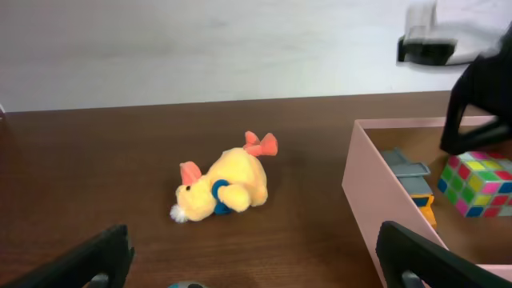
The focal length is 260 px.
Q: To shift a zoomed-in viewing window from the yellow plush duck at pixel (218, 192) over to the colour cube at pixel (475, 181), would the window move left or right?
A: right
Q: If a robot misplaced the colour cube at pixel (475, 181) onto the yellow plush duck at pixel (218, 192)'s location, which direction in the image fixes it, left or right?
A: right
